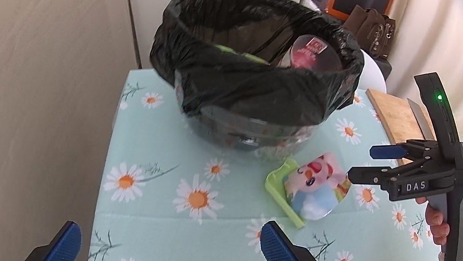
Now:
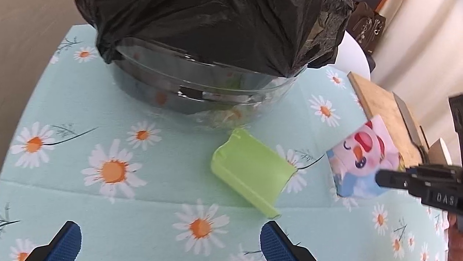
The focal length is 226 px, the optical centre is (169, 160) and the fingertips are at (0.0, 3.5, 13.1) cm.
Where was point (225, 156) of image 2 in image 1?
[277, 180]
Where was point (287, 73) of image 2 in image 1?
[320, 121]
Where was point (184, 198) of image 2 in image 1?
[251, 214]
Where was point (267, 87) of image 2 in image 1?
[305, 129]
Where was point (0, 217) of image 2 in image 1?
[102, 243]
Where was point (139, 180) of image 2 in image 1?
[218, 204]
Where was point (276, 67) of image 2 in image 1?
[313, 120]
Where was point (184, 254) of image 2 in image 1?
[255, 255]
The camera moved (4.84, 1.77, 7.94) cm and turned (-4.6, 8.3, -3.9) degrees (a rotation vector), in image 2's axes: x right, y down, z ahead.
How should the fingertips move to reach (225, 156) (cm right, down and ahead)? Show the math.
In image 1: (277, 180)
Lens distortion: too large to triangulate
Estimated depth ~ 21.8 cm
Right of the camera = (x - centre x) * depth / focal length = (225 - 169) * 21.8 / 226 = 5.4 cm
Down from the camera = (y - centre y) * depth / focal length = (156 - 160) * 21.8 / 226 = -0.4 cm
From the fingertips = (right, down, depth) - fingertips = (5.4, -0.4, 21.8) - (0.0, 3.5, 13.1) = (5.4, -3.9, 8.7) cm
Is that point where the fingertips would close? no
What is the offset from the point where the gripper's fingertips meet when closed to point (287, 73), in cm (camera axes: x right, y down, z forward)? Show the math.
In image 1: (320, 121)
Lens distortion: too large to triangulate
Estimated depth ~ 15.3 cm
Right of the camera ~ 9.4 cm
Down from the camera ~ -6.9 cm
From the fingertips = (right, down, depth) - fingertips = (9.4, -6.9, 15.3) - (0.0, 3.5, 13.1) = (9.4, -10.4, 2.2) cm
Is that point where the fingertips would close? no
